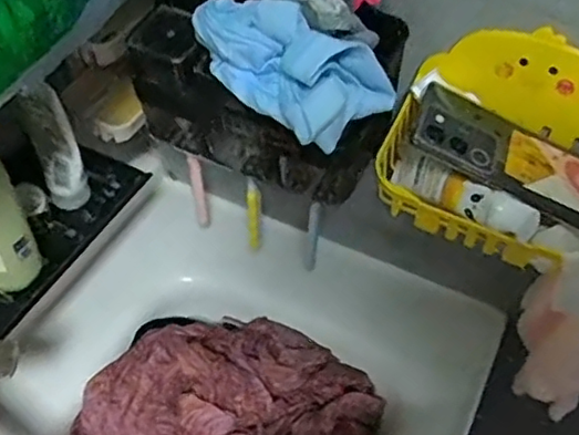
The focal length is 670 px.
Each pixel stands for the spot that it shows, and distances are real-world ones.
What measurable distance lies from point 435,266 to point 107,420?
1.317ft

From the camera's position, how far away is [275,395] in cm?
71.5

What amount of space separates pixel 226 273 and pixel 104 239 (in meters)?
0.15

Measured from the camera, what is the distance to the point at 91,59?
0.59 metres

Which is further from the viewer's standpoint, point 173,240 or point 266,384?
point 173,240

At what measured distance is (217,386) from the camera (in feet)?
2.19

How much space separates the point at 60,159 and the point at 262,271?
281 millimetres

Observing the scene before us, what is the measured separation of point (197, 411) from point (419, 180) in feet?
1.00

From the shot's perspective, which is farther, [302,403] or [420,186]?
[302,403]

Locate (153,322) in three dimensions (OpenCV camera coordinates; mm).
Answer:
(-159, 123, 782)

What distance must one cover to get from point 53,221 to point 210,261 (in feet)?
0.68

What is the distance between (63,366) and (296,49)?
1.473 feet

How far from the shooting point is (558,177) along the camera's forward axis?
53.3cm

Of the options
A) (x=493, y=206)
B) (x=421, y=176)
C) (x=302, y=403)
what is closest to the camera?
(x=493, y=206)

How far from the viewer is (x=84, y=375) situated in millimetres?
722

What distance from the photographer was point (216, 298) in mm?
781

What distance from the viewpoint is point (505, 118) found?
0.58 m

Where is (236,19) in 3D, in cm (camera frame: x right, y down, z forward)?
(-3.9, -14.6, 48.8)

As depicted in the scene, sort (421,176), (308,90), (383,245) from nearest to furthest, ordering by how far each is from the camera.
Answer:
(308,90) < (421,176) < (383,245)

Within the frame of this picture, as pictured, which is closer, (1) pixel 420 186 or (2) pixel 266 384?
(1) pixel 420 186

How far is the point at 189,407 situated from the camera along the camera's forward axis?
643 mm

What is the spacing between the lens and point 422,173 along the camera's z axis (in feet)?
1.91

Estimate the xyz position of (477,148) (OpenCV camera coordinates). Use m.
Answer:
(0.149, -0.054, 0.524)
